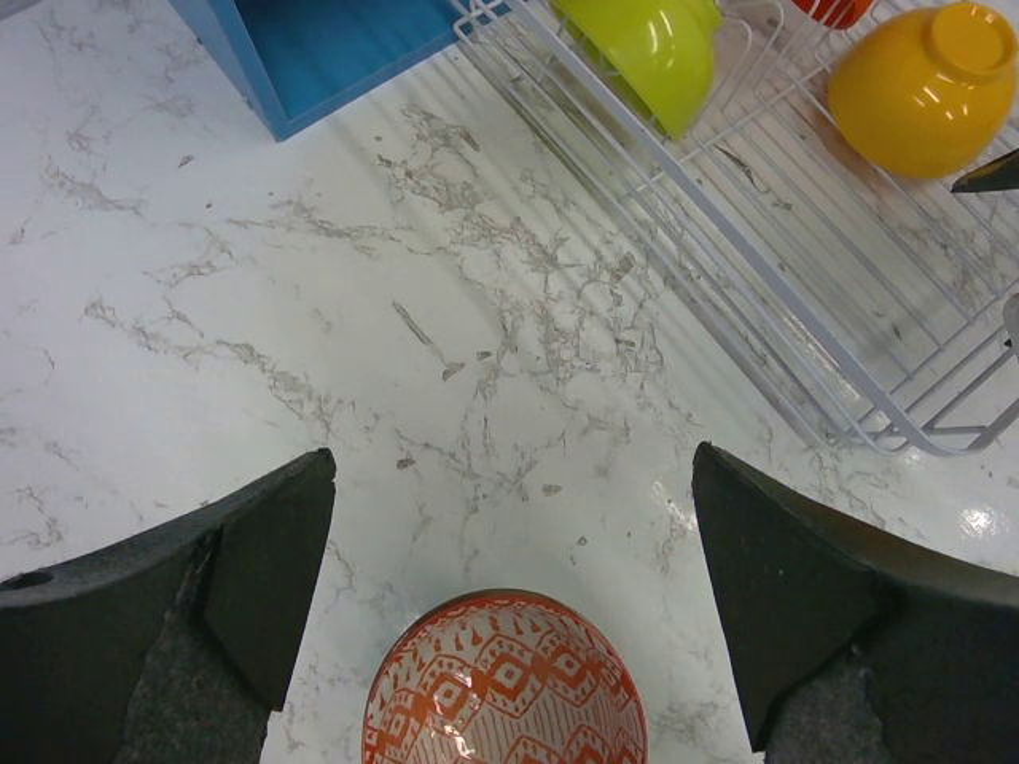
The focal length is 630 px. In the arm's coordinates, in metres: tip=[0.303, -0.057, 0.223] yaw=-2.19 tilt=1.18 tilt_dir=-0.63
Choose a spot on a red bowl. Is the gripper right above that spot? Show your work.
Red bowl: pixel (500, 677)
Where the gripper would land: (512, 529)
Offset right in the image ≈ -0.006 m
Offset up in the image ≈ -0.073 m
Image right, in the arm's axes = (cos(yaw), sin(yaw)) = (cos(-2.19), sin(-2.19)) = (-0.580, -0.814)
Image up, in the arm's axes = (-sin(yaw), cos(yaw)) = (0.814, -0.580)
Move = offset right × image right + offset up × image up = -0.006 × (-0.580, -0.814) + (-0.073) × (0.814, -0.580) = (-0.056, 0.047) m
Target = tip + move = (0.303, -0.057) + (-0.056, 0.047) = (0.247, -0.010) m
Distance to move = √((-0.056)² + 0.047²) = 0.073 m
Lined up (within 0.02 m)? 0.073 ≥ 0.02, so no
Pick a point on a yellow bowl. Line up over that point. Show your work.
Yellow bowl: pixel (921, 94)
Where the gripper would land: (512, 529)
Offset right in the image ≈ 0.245 m
Offset up in the image ≈ 0.246 m
Image right, in the arm's axes = (cos(yaw), sin(yaw)) = (cos(-2.19), sin(-2.19)) = (-0.580, -0.814)
Image up, in the arm's axes = (-sin(yaw), cos(yaw)) = (0.814, -0.580)
Move = offset right × image right + offset up × image up = 0.245 × (-0.580, -0.814) + 0.246 × (0.814, -0.580) = (0.058, -0.342) m
Target = tip + move = (0.303, -0.057) + (0.058, -0.342) = (0.361, -0.399) m
Distance to move = √(0.058² + (-0.342)²) = 0.347 m
Lined up to begin with (within 0.02 m)? 0.347 ≥ 0.02, so no
